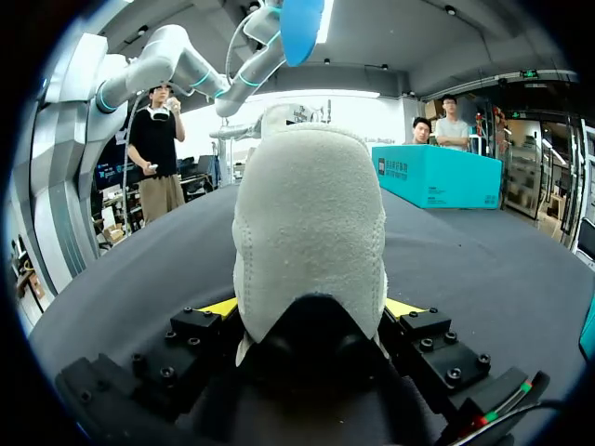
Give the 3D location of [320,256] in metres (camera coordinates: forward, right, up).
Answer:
(0.068, 0.003, -0.010)

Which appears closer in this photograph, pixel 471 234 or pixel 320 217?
pixel 320 217

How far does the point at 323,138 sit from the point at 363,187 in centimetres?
2.5

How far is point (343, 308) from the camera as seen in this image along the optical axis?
6.6 cm

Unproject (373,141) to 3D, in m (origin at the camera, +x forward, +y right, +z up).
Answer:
(3.761, 1.314, 1.869)

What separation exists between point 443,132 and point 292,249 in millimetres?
2604

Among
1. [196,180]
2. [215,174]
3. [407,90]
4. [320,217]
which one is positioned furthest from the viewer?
[407,90]

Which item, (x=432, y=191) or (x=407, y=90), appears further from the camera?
(x=407, y=90)

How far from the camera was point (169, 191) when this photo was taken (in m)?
1.225

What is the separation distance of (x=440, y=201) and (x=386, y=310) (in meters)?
0.386

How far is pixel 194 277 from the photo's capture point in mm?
179

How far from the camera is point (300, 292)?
0.068 m

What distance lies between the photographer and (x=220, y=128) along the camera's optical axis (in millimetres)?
1592

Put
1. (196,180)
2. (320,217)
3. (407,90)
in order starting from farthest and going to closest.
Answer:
(407,90) > (196,180) > (320,217)

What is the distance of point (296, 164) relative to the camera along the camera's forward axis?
0.069m

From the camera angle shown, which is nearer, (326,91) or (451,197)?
(451,197)

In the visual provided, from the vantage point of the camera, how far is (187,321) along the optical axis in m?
0.064

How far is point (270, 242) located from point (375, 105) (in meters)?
5.188

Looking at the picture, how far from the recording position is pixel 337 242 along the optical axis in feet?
0.225

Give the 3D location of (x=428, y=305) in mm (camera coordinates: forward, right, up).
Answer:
(130, 95, -62)

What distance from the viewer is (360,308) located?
7.1 cm

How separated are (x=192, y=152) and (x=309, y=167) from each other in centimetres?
544.1

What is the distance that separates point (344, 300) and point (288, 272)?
0.023m
